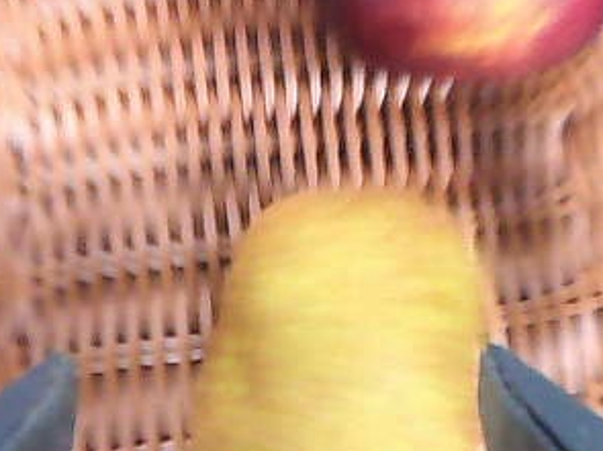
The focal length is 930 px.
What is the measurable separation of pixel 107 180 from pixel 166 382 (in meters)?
0.049

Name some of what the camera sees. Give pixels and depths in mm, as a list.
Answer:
- golden oval fruit (338, 378): 165 mm

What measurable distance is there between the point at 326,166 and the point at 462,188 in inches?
1.29

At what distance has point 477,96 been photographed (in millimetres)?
224

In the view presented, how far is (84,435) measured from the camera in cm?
20.6

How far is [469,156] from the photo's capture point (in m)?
0.222

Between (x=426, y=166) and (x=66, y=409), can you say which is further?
(x=426, y=166)

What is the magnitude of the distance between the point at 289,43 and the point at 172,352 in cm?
7.9

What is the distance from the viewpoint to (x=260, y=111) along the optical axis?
8.71 inches

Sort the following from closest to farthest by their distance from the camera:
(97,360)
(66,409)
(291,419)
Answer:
(66,409) < (291,419) < (97,360)

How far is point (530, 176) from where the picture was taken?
8.73 inches

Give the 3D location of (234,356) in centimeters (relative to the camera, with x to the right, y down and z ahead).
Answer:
(-1.3, 2.5, 17.7)

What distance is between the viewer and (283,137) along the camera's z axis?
220mm

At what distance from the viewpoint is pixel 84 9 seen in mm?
224

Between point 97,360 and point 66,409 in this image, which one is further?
point 97,360

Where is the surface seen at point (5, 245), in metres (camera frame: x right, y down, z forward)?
(-0.066, 0.005, 0.207)

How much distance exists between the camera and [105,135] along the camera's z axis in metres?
0.218

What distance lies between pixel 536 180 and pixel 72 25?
118 mm
